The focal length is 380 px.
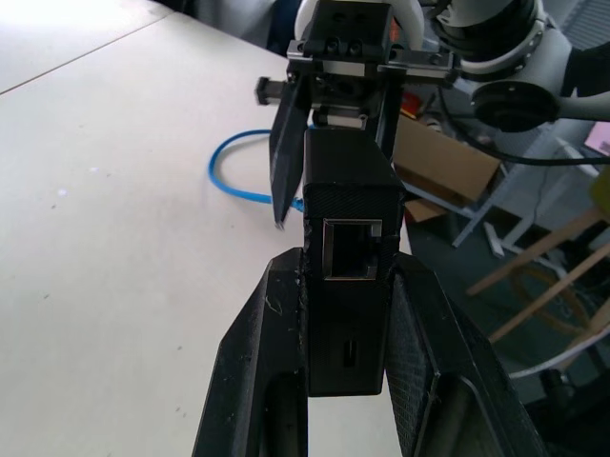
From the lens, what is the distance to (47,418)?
164mm

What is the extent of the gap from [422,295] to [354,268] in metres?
0.02

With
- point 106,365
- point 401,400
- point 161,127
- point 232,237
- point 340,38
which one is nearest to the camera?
point 401,400

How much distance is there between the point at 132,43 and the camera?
0.49 m

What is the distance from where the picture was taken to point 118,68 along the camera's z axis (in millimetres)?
423

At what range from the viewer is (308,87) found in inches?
6.47

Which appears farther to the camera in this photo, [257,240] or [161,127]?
[161,127]

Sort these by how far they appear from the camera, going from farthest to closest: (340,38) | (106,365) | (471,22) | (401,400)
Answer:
(471,22)
(106,365)
(340,38)
(401,400)

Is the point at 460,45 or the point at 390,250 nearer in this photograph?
the point at 390,250

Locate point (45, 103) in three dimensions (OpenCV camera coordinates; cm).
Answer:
(-23.0, -11.2, 32.8)

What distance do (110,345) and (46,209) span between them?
0.11 metres

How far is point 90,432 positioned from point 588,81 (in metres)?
0.35

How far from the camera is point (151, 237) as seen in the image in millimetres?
259

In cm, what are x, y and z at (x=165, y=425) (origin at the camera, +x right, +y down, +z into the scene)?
(-6.7, 9.3, 17.8)

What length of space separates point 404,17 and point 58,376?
230 millimetres

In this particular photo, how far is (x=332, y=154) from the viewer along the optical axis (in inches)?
3.82

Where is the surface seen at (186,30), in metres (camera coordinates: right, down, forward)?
(-0.190, -0.320, 0.596)

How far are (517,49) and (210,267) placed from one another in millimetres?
242

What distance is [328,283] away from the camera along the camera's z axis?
0.272ft

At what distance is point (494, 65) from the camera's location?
24.2 centimetres

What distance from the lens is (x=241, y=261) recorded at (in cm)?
27.1

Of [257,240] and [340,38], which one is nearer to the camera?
[340,38]

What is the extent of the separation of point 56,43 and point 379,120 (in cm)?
43.5
